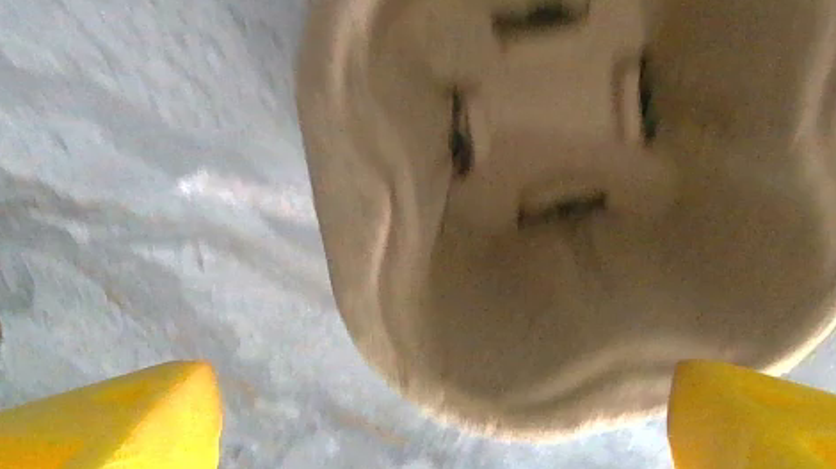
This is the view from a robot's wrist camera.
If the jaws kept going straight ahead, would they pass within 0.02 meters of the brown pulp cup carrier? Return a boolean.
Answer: False
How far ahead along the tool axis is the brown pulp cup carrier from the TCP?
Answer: Approx. 0.086 meters.
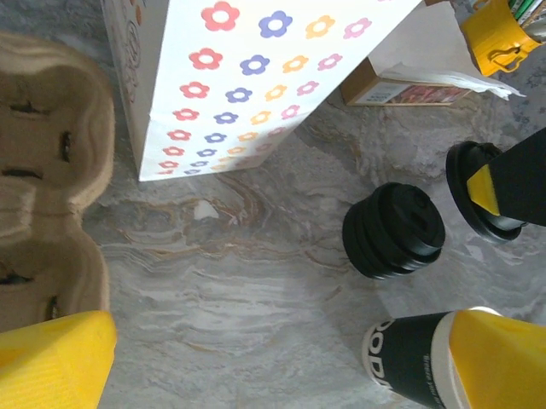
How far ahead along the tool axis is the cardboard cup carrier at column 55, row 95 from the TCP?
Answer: Approx. 0.162 meters.
